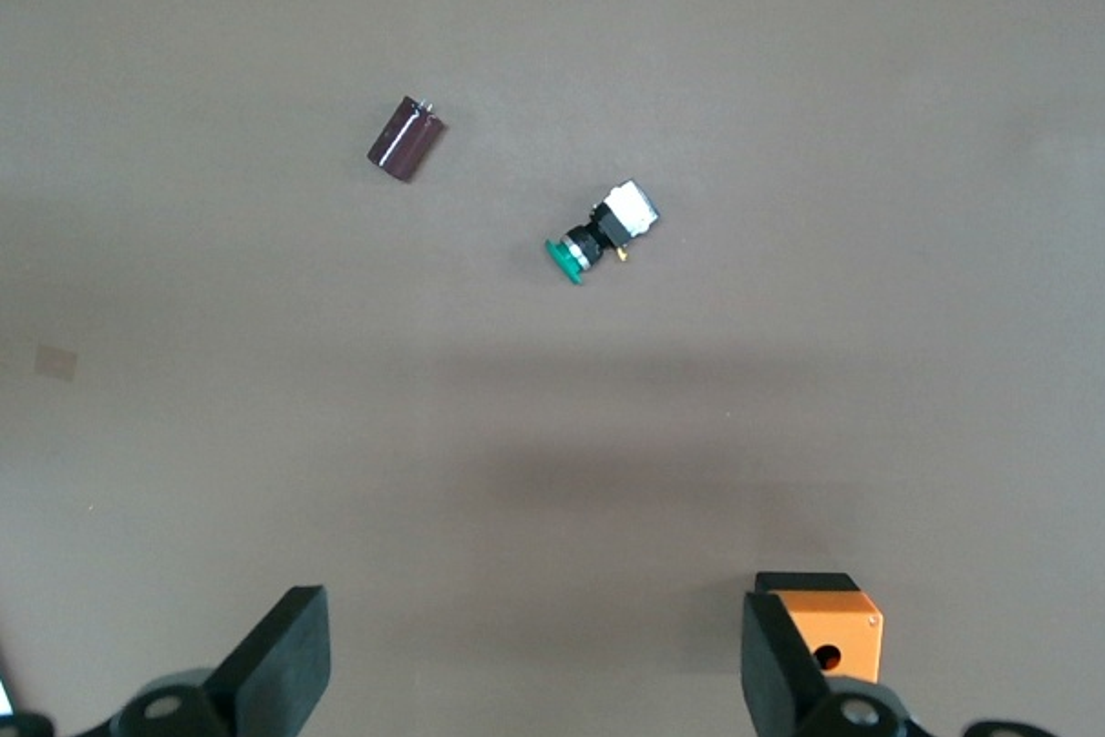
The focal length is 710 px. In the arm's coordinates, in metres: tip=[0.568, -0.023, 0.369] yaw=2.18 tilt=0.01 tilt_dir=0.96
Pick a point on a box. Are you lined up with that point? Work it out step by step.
Box: at (830, 624)
Where the gripper would land: (567, 367)
Offset right in the image ≈ 0.186 m
Offset up in the image ≈ -0.180 m
Image right, in the arm's axes = (cos(yaw), sin(yaw)) = (cos(2.18), sin(2.18)) = (-0.572, 0.820)
Image up, in the arm's axes = (-sin(yaw), cos(yaw)) = (-0.820, -0.572)
Move = offset right · image right + offset up · image up = 0.186 · (-0.572, 0.820) + (-0.180) · (-0.820, -0.572) = (0.041, 0.255) m
New position = tip + move = (0.568, -0.023) + (0.041, 0.255) = (0.609, 0.232) m
Length of the move = √(0.041² + 0.255²) = 0.258 m
Lined up (within 0.02 m)? 0.258 ≥ 0.02, so no
